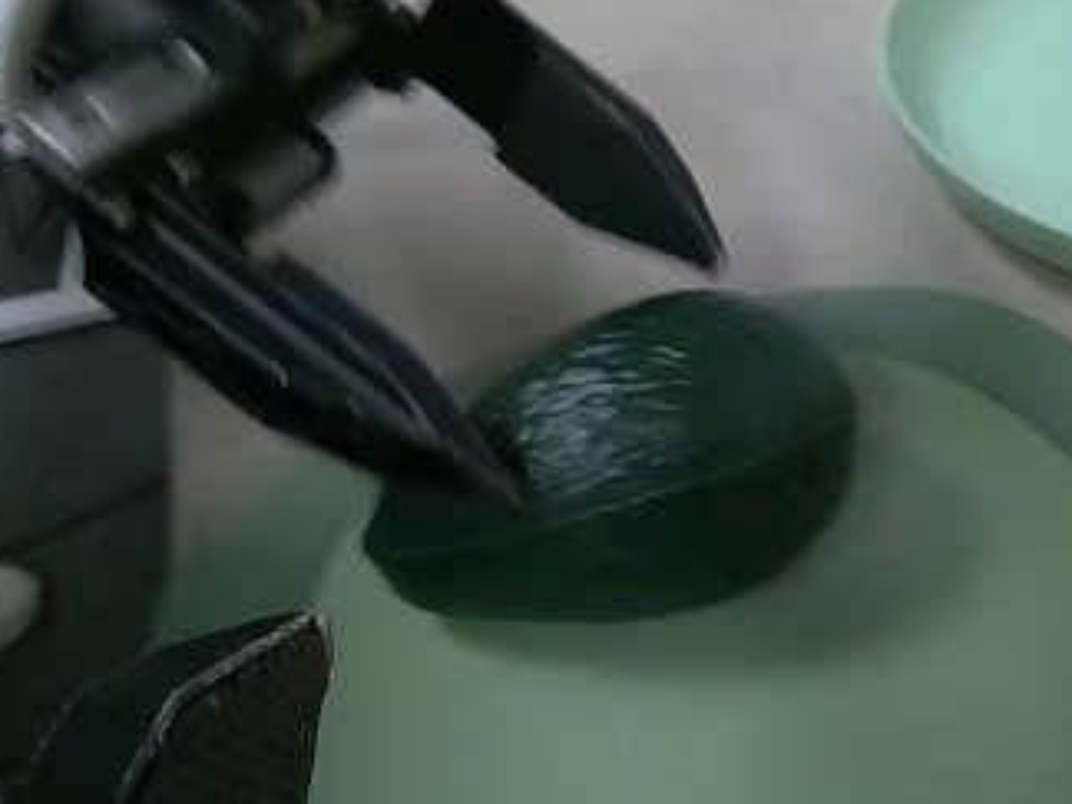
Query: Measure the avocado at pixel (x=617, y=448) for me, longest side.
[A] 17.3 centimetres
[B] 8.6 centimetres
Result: B
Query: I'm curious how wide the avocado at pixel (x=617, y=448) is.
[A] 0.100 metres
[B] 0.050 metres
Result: B
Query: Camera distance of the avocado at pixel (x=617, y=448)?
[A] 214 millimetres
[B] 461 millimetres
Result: A
